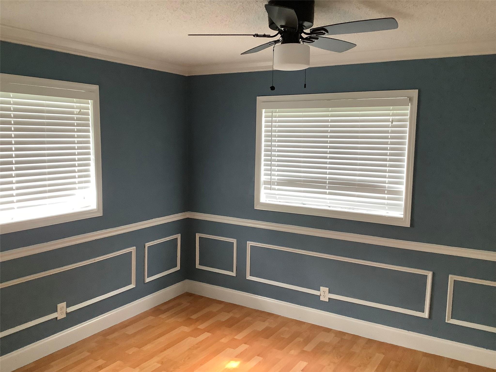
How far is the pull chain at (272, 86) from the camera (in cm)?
227.3
